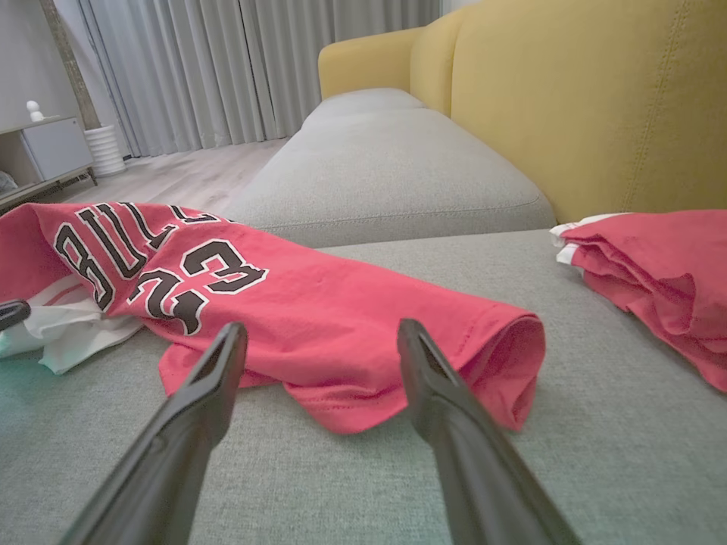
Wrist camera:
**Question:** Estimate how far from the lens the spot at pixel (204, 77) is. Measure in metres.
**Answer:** 3.211 m

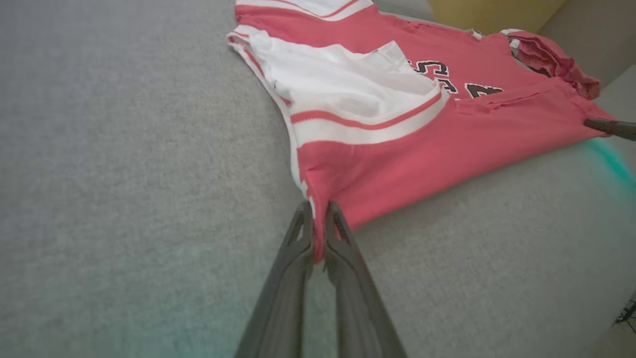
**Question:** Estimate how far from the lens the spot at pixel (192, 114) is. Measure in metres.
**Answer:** 0.136 m

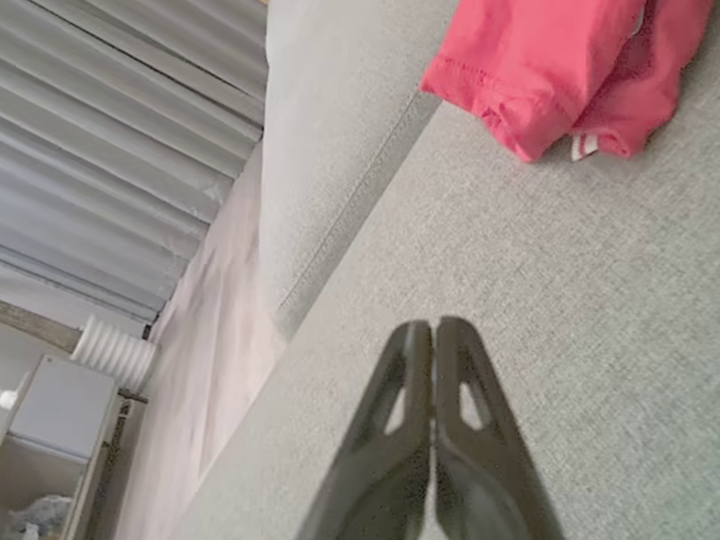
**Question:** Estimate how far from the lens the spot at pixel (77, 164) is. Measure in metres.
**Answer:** 3.756 m

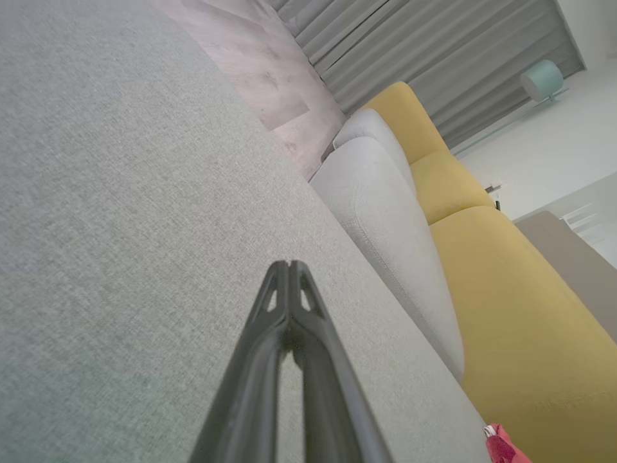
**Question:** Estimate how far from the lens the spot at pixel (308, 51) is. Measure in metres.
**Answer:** 3.273 m

